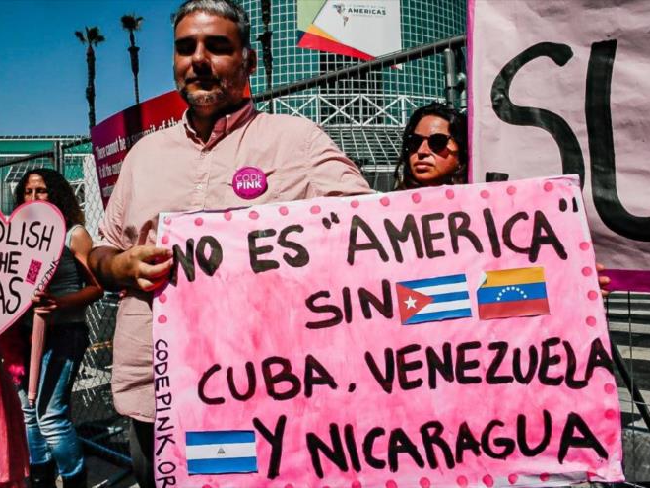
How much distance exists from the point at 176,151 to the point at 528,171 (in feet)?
4.77

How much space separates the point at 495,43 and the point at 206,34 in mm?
1356

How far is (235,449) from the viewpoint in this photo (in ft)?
5.30

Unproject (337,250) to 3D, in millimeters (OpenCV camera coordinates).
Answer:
(36, 21, 1685)

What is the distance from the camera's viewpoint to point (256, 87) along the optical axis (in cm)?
4645

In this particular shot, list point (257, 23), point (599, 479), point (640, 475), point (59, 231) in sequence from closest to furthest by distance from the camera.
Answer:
point (599, 479)
point (59, 231)
point (640, 475)
point (257, 23)

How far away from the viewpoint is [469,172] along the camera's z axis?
2505 mm

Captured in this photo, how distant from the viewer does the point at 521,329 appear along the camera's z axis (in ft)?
5.33

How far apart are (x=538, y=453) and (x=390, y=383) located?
44cm

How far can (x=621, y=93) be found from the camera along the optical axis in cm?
219

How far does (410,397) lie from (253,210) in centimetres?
70

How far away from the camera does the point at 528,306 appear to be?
64.3 inches

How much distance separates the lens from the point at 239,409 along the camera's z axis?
1624 millimetres

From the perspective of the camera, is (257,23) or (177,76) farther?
(257,23)

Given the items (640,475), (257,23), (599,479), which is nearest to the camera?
(599,479)

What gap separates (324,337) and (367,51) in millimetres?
25206

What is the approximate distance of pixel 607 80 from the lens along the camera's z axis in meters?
2.22

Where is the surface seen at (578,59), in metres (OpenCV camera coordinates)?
(0.99, -0.72, 2.26)

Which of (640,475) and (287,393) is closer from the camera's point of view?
(287,393)

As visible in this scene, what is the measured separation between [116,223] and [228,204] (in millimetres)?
410

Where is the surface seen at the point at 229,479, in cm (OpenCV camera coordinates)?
(-27, 67, 161)

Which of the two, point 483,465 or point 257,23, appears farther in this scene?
point 257,23

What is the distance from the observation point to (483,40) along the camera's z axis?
2472mm
